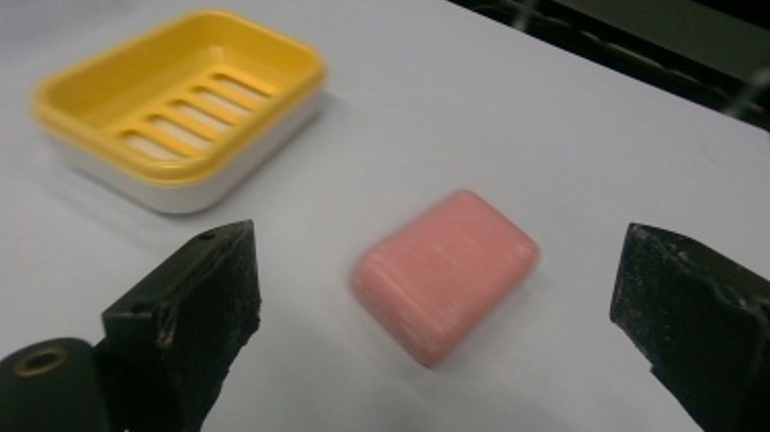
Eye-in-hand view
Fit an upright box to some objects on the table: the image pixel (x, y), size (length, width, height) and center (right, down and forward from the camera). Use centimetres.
1. pink soap bar: [439, 275]; [7.4, 5.1, 3.1]; [2.6, 2.8, 20.1] cm

